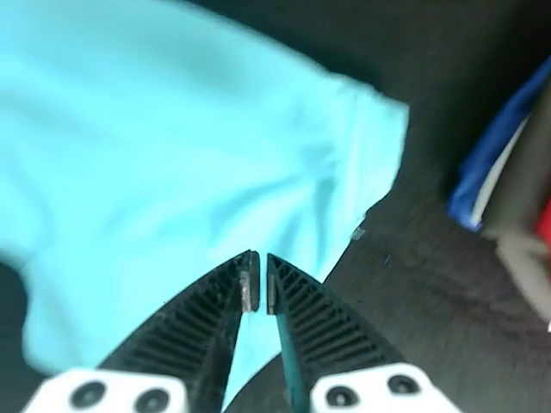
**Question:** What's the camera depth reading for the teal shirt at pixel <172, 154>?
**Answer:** 0.205 m

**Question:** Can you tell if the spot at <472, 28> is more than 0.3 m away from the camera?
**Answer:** no

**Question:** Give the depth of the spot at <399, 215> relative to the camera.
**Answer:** 0.216 m

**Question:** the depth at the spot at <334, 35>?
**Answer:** 0.198 m

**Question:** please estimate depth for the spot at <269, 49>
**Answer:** 0.201 m

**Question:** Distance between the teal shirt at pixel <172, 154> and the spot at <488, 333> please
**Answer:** 0.209 m

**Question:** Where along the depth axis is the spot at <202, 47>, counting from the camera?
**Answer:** 0.199 m

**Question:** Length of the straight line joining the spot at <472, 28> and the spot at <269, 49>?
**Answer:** 0.106 m

